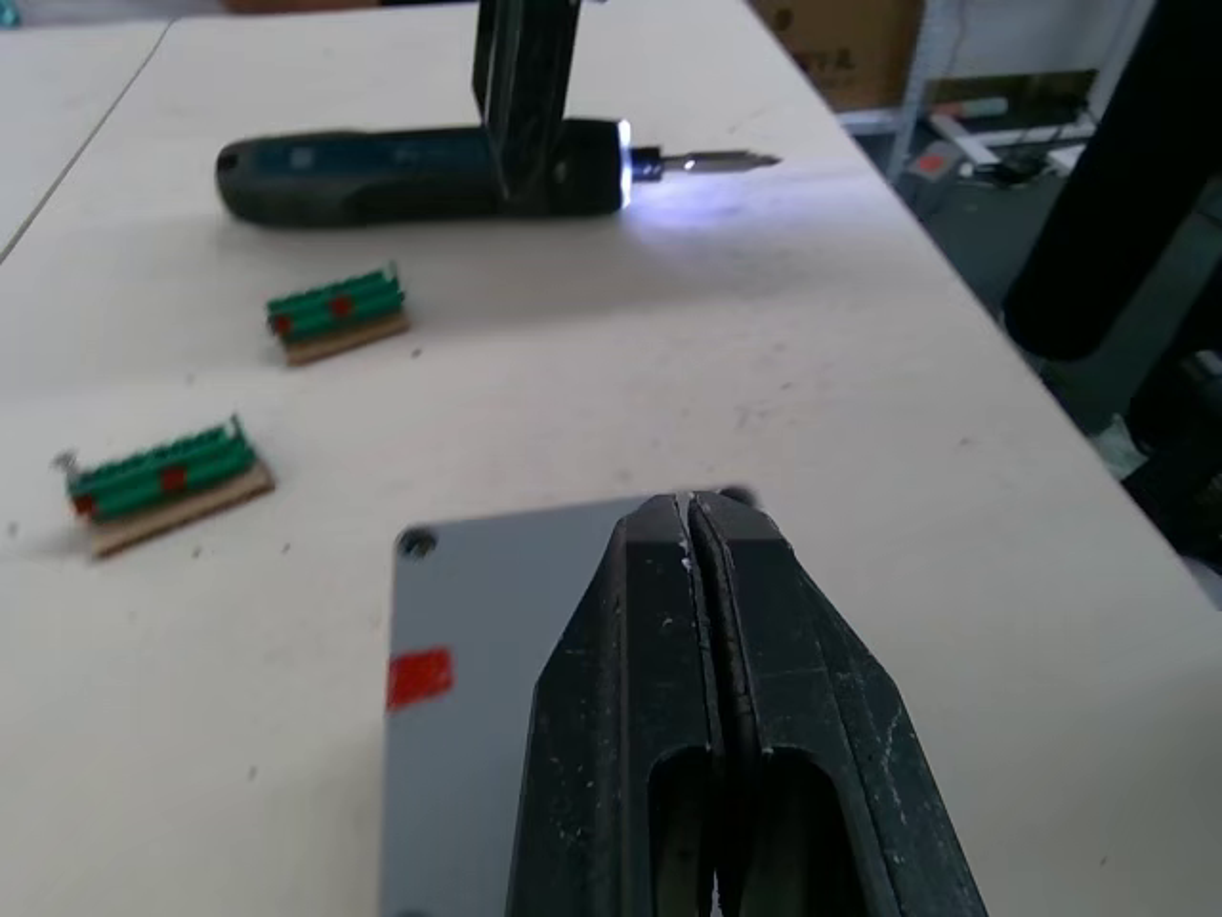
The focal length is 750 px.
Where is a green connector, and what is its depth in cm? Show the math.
Location: (337, 306)
Edges: (269, 326), (399, 288)
Size in pixels = √((399 − 269)² + (326 − 288)²) = 135 px
Physical size ≈ 4.7 cm
Distance from the camera = focal length × physical size ÷ size in pixels = 750 × 4.7 ÷ 135 = 26.1 cm
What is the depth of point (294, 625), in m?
0.195
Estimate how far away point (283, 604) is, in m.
0.200
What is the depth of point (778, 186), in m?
0.354
